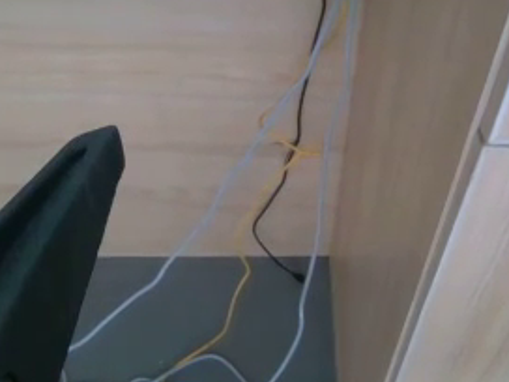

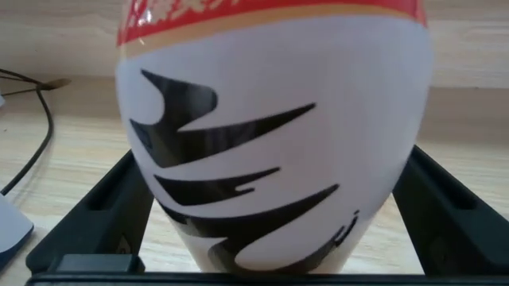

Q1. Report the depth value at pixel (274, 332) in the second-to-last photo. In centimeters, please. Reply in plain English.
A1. Approximately 117.5 centimeters.

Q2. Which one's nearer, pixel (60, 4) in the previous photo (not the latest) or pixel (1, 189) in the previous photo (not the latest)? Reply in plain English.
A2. The closer one is pixel (60, 4) in the previous photo (not the latest).

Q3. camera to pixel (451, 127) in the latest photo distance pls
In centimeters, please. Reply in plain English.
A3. Depth: 28.0 centimeters.

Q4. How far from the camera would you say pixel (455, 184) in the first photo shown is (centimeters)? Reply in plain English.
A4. It's about 41.3 centimeters away.

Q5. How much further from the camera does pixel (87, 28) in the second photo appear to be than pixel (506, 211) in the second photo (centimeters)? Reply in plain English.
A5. Pixel (87, 28) in the second photo is 22.4 centimeters farther back.

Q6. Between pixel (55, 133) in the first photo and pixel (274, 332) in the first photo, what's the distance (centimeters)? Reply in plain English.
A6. Approximately 52.0 centimeters.

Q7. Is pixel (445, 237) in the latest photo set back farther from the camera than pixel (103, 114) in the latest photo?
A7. No

